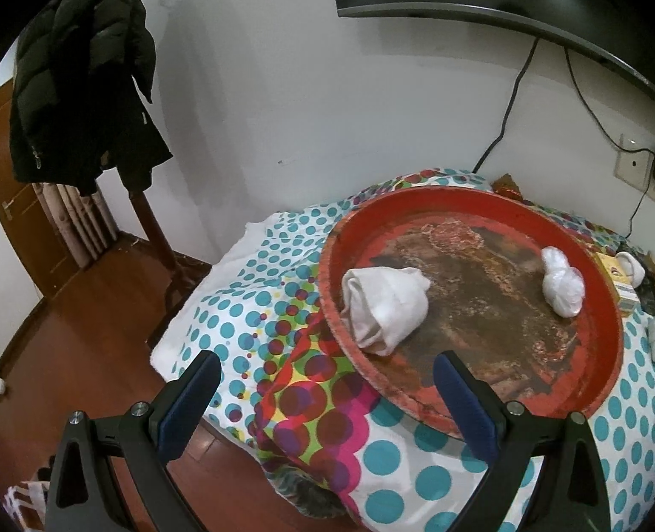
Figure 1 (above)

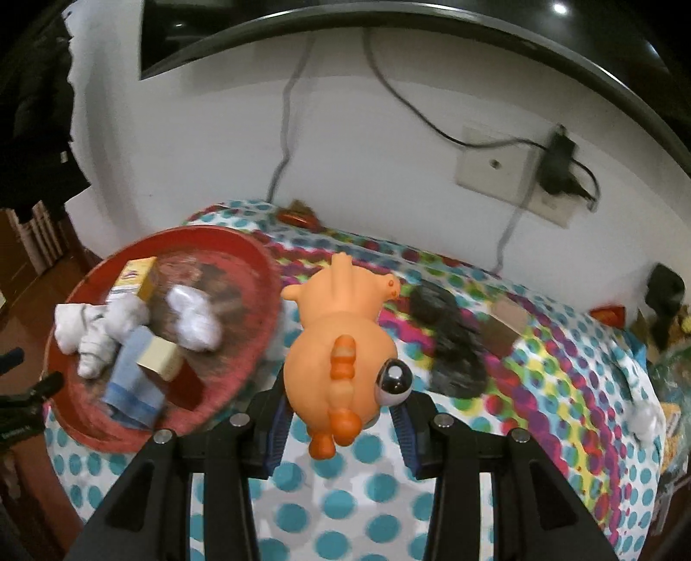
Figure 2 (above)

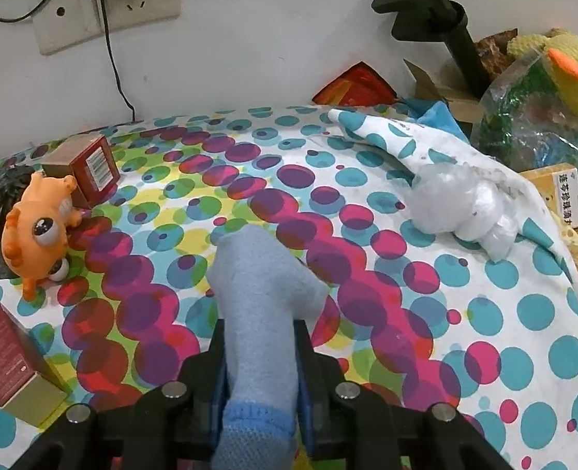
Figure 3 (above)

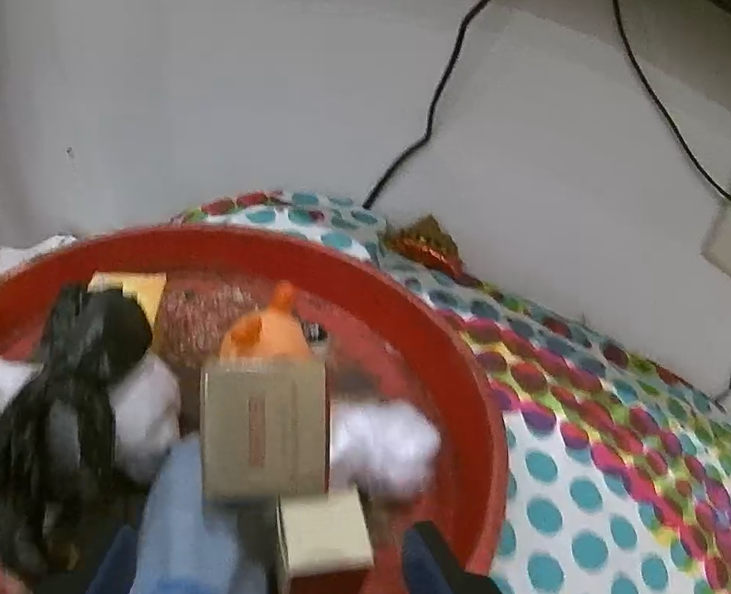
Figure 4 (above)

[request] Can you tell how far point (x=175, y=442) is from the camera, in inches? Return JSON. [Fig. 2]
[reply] {"value_in": 2.5}
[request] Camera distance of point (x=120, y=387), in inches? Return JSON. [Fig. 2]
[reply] {"value_in": 5.9}
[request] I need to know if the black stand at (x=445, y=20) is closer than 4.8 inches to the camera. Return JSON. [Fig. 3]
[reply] {"value": false}
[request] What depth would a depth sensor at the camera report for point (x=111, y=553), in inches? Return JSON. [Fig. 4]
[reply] {"value_in": 3.0}
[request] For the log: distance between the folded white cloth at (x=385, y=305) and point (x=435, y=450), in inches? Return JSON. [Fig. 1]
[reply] {"value_in": 4.2}
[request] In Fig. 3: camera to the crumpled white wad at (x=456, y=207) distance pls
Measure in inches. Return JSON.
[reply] {"value_in": 6.5}
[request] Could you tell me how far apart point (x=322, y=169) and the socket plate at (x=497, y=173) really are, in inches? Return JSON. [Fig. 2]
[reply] {"value_in": 9.7}
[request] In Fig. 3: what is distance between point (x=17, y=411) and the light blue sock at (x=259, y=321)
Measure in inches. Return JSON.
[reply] {"value_in": 4.8}
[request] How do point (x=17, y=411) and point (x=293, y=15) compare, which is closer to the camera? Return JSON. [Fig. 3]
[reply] {"value": "point (x=17, y=411)"}
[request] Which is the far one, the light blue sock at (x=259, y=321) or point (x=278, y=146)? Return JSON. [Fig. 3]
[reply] {"value": "point (x=278, y=146)"}
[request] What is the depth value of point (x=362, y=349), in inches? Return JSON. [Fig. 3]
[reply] {"value_in": 5.4}
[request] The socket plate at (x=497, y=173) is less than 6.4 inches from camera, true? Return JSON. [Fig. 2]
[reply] {"value": false}
